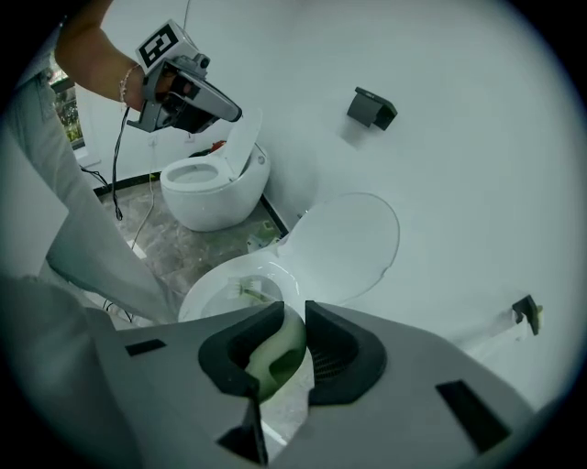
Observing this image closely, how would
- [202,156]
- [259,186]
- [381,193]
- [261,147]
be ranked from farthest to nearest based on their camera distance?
[202,156] > [259,186] > [261,147] > [381,193]

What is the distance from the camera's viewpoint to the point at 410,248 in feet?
1.65

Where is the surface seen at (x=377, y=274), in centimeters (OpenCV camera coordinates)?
(25.1, 12.1, 37.9)

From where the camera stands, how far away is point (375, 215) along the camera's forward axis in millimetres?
367

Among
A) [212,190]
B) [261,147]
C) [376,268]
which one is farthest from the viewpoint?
[261,147]

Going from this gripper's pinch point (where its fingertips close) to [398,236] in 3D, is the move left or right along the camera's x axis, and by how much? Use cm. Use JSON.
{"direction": "right", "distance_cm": 29.4}

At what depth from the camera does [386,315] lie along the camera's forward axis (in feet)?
2.08

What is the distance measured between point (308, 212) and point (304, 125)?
65.1 centimetres

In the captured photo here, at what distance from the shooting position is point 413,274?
50.7 centimetres

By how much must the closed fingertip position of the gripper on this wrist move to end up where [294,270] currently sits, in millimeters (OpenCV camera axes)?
(7, 99, 467)

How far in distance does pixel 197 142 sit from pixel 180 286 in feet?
4.02

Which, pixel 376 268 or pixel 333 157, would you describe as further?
pixel 333 157

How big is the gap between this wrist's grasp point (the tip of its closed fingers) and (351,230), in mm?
371

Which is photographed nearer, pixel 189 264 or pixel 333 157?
pixel 333 157

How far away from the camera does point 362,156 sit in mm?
561

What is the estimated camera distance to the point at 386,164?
0.49 m

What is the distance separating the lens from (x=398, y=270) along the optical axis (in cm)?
55.8

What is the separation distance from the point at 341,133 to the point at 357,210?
486 mm

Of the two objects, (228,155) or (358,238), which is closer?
(358,238)

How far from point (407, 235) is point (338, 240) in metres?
0.34

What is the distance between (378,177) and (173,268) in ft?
4.03

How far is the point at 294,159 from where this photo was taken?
2.892ft

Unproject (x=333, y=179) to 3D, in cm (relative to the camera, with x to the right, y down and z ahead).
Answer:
(21.0, -29.8, 71.4)

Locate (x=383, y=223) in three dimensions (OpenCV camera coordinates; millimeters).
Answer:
(253, -30, 356)

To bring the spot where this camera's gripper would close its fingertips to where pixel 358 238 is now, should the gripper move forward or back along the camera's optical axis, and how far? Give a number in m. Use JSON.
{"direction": "forward", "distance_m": 0.304}

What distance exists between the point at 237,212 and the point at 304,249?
22.95 inches

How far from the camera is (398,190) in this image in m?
0.49
